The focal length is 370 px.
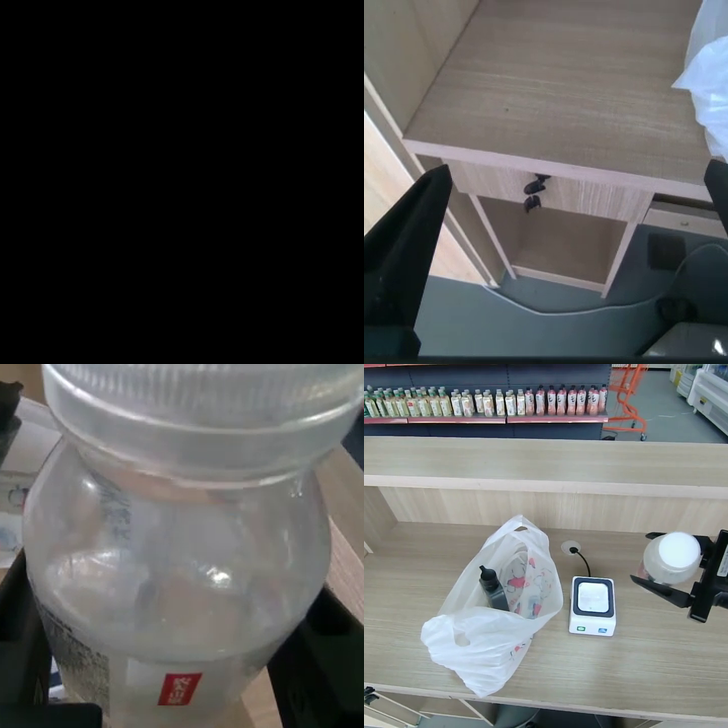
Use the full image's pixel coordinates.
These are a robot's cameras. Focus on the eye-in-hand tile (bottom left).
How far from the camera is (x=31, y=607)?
0.082m

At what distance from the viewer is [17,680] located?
0.066 meters

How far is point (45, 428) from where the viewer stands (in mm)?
420

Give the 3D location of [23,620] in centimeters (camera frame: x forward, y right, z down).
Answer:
(7.9, -3.6, 1.7)

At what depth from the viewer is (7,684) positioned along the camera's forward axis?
2.54 inches

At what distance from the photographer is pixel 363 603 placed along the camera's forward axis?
0.273 m

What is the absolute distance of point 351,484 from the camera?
1.291ft

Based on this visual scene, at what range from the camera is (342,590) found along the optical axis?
0.280m

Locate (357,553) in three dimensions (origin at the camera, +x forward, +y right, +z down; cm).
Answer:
(27.8, 11.8, 0.5)

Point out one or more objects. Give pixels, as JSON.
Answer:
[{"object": "jar", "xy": [179, 570]}]

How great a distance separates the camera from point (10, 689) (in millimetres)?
64
